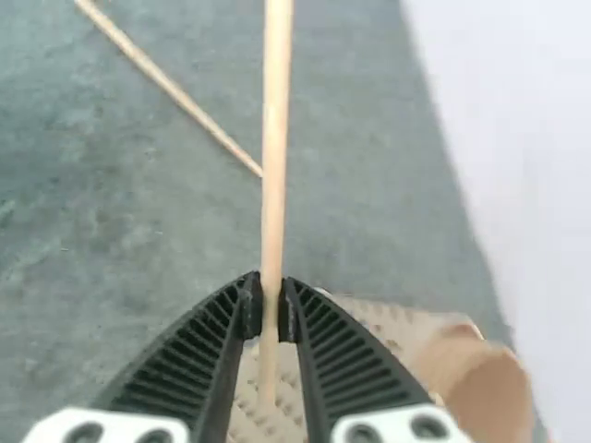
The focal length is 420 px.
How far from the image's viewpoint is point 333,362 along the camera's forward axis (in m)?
0.096

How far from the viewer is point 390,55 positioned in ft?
1.351

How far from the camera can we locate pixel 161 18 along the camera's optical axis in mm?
308

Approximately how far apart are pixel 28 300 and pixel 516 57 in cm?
41.1

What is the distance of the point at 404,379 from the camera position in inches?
3.51

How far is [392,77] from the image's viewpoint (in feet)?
1.358

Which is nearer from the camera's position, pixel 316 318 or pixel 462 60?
pixel 316 318

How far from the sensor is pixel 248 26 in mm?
341

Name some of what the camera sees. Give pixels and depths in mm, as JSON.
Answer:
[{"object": "basket", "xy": [388, 318], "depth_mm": 253}]

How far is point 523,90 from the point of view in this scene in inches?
14.17

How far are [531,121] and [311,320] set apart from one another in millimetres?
341

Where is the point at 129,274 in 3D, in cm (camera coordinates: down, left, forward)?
(3.7, 12.4, 29.6)

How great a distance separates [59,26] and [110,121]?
0.222 feet

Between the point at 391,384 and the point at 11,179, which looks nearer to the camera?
the point at 391,384

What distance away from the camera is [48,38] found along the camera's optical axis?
273 mm

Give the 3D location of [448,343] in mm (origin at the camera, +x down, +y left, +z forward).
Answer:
(66, -77, 226)

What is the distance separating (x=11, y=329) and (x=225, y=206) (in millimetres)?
161

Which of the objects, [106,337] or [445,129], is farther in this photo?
[445,129]
